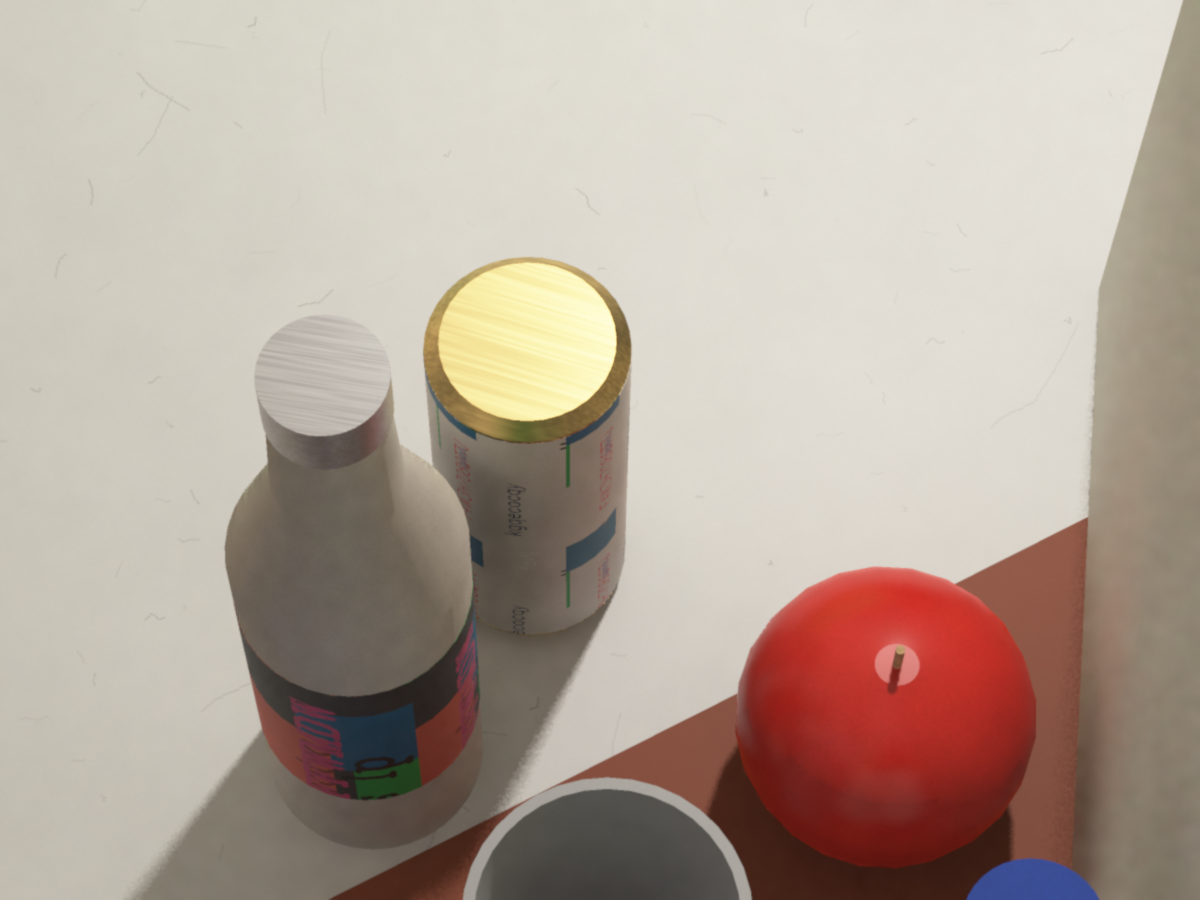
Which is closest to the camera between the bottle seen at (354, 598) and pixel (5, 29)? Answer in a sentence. Between the bottle seen at (354, 598) and pixel (5, 29), the one closer to the camera is the bottle seen at (354, 598).
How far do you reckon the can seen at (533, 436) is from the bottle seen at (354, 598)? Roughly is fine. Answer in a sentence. Between the can seen at (533, 436) and the bottle seen at (354, 598), the distance is 3 inches.
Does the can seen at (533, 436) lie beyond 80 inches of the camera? No
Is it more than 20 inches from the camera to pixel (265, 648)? Yes
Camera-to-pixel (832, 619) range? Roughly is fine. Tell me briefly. The range from the camera to pixel (832, 619) is 36 inches.
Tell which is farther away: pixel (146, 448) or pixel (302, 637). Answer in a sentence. Of pixel (146, 448) and pixel (302, 637), the more remote from the camera is pixel (146, 448).
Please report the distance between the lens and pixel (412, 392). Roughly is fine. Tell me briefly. Along the camera's viewing axis, pixel (412, 392) is 40 inches out.
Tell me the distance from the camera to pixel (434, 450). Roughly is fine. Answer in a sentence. In this image, the depth of pixel (434, 450) is roughly 36 inches.
